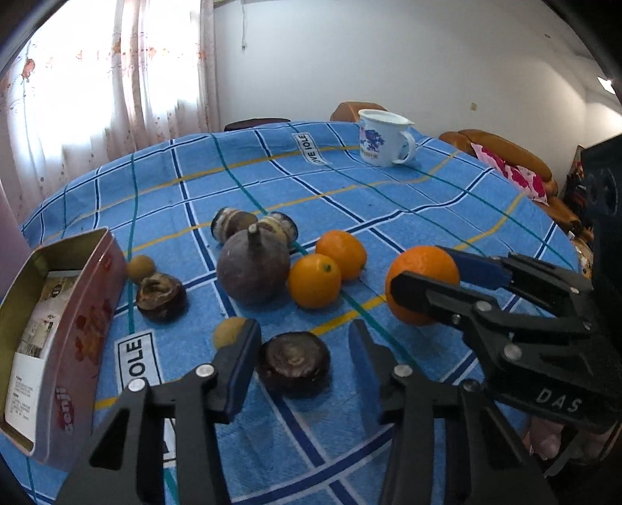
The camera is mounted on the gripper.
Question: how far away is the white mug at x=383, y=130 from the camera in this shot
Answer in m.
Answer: 0.344 m.

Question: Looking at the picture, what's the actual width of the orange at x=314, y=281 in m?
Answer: 0.032 m.

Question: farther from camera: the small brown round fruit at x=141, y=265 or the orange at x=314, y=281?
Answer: The small brown round fruit.

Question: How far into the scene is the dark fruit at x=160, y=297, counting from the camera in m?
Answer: 0.139 m.

